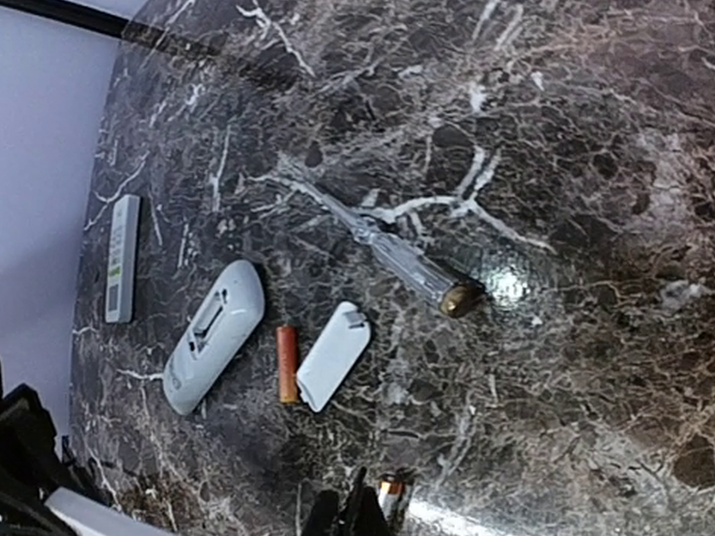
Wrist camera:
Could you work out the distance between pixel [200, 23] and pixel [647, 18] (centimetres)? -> About 44.5cm
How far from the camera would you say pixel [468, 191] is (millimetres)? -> About 214mm
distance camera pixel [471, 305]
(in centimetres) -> About 20.3cm
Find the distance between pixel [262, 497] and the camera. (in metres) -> About 0.299m
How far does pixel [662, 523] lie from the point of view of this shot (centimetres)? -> About 13.7cm
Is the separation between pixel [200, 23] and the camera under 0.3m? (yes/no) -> No
